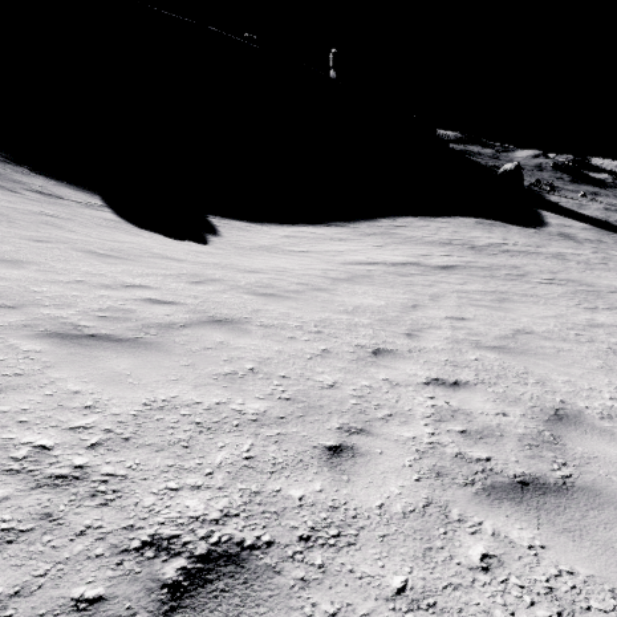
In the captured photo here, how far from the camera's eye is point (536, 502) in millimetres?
2837

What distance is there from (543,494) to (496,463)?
1.20 feet

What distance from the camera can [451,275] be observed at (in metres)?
16.1

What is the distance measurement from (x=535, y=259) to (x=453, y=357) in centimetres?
1909

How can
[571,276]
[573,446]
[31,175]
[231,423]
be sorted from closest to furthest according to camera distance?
[231,423] → [573,446] → [571,276] → [31,175]

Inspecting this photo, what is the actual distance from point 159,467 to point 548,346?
22.9ft

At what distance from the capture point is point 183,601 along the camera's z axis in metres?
1.69

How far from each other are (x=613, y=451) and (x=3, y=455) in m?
4.69

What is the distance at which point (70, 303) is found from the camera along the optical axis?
17.3ft

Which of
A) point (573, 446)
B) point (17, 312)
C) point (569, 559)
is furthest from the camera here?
point (17, 312)

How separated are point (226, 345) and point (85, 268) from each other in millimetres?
4436

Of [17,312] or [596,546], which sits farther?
[17,312]

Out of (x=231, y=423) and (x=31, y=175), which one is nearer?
(x=231, y=423)

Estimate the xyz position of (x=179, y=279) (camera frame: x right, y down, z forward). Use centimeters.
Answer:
(-250, -54, 823)

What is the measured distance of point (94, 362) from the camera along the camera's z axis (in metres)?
3.72

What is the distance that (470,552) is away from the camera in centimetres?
228

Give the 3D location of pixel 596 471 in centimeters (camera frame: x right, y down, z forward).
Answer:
(230, 132, 337)

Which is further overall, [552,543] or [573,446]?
[573,446]

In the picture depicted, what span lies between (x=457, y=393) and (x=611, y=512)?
73.5 inches

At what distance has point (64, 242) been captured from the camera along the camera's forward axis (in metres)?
10.00

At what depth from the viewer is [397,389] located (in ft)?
14.7

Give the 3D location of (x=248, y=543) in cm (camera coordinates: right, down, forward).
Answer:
(-30, 119, 205)

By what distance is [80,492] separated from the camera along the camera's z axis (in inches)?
83.8
